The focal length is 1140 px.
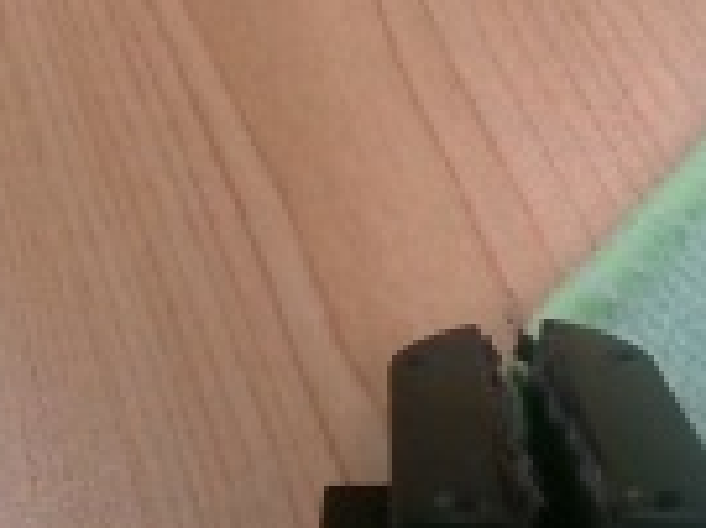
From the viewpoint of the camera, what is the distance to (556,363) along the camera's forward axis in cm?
9.2

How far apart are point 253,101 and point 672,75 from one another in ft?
0.16

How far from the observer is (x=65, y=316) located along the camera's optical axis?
13.2cm

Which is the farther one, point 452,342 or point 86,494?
point 86,494

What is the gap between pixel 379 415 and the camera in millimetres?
120

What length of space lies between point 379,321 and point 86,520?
1.49 inches

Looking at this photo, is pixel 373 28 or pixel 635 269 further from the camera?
pixel 373 28

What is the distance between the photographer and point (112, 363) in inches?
5.05

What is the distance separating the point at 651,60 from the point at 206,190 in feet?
0.18

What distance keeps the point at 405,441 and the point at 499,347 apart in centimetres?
2.7

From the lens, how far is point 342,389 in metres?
0.12

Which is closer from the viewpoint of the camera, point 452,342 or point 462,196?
point 452,342

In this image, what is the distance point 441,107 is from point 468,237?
0.02 meters

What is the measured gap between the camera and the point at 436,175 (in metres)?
0.13

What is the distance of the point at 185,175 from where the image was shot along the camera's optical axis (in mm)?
138

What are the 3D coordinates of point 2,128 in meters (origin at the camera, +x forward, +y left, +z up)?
(0.146, 0.044, 0.017)

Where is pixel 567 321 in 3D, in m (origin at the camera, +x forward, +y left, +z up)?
(0.108, -0.021, -0.006)

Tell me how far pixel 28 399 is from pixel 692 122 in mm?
81

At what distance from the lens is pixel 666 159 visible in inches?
5.01

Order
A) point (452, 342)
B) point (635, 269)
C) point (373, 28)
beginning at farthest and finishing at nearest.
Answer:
point (373, 28) → point (635, 269) → point (452, 342)

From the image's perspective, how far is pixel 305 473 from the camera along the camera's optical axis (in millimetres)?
118

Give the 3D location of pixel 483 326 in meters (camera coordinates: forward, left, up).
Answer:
(0.120, -0.014, -0.007)

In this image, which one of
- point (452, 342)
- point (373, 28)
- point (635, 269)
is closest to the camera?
point (452, 342)
